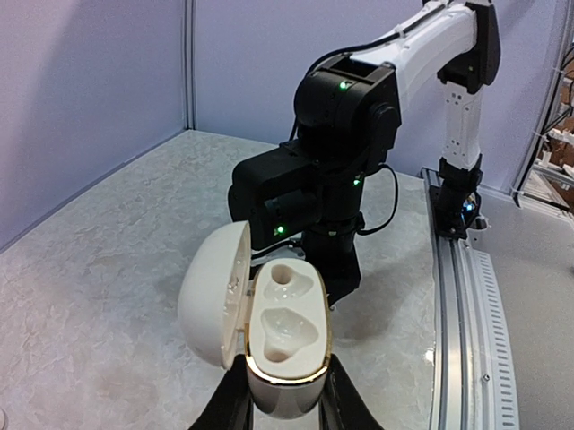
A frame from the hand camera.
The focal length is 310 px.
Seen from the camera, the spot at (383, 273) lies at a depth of 17.6 inches.
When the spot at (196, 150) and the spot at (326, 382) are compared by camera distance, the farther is the spot at (196, 150).
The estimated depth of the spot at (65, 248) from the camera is 16.7 inches.
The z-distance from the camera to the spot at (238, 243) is 3.4 inches.
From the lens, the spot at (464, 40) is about 10.5 inches away.
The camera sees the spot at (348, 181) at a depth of 10.0 inches.
